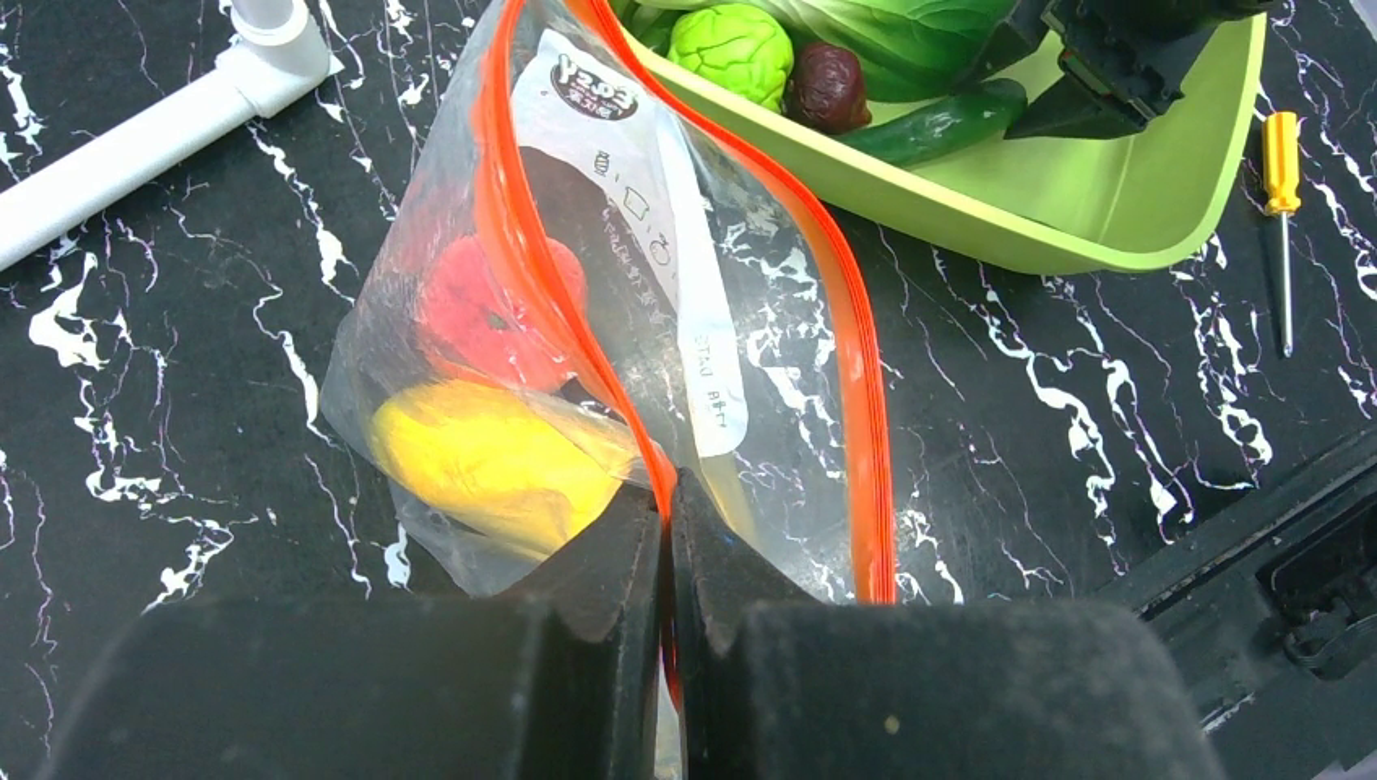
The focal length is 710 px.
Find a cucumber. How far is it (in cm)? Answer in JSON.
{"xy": [942, 124], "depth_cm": 39.7}
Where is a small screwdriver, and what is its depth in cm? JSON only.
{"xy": [1283, 179], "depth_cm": 45.1}
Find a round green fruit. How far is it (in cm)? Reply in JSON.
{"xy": [731, 49], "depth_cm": 34.2}
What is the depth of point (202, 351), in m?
0.340
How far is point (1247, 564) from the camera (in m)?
0.413
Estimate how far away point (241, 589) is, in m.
0.324
